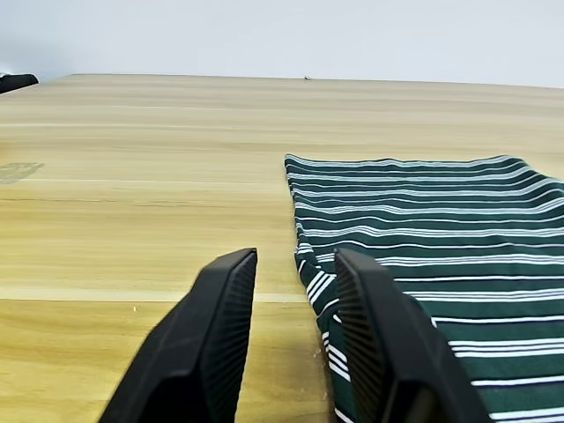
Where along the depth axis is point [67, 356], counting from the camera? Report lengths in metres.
Approximately 0.139 m.
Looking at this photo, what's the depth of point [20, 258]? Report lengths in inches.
Approximately 7.4 in.
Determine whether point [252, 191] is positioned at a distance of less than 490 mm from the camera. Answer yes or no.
Yes.
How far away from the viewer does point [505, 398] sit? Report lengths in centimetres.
Approximately 12.8 cm.
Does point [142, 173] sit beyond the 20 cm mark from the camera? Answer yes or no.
Yes.
